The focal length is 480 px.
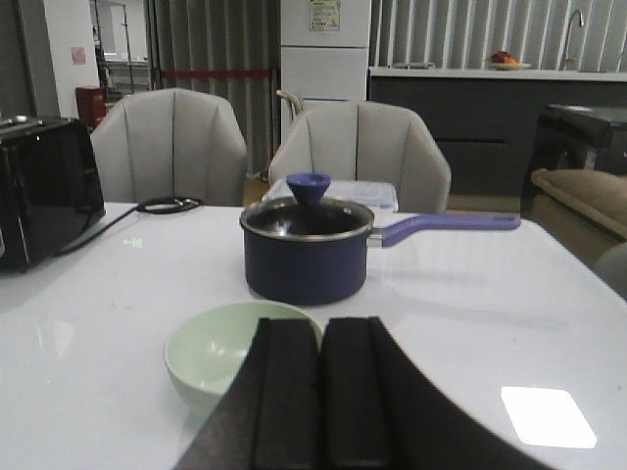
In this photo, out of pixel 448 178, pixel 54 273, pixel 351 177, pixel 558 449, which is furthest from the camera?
pixel 351 177

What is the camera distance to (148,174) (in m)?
1.461

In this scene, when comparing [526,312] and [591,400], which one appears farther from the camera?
[526,312]

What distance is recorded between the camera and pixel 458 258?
0.734 m

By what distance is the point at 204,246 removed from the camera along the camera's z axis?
0.750 meters

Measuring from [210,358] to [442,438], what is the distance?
0.428 meters

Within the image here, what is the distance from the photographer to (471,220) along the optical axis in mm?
592

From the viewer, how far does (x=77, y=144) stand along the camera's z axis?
737 mm

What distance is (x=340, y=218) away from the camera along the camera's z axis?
0.621 meters

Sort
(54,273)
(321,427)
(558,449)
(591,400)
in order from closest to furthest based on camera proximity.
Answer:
(321,427) < (558,449) < (591,400) < (54,273)

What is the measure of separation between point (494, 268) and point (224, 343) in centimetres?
41.6

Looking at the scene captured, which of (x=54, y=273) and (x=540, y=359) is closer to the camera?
(x=540, y=359)

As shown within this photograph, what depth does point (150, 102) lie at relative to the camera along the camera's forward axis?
1.436 metres

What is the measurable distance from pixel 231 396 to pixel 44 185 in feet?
2.223

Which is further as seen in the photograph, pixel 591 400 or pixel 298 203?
pixel 298 203

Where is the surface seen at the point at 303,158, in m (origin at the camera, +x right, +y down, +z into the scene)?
(-0.020, -0.182, 1.336)

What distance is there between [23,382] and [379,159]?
1.084 m

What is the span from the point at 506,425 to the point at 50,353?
1.418 ft

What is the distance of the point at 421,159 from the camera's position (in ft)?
4.241

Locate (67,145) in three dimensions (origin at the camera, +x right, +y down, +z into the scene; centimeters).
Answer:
(-35.5, -11.4, 71.1)

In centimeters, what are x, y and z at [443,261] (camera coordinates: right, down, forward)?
(19.7, 5.7, 71.7)

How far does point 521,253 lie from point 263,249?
42.6 centimetres

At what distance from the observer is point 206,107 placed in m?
1.435
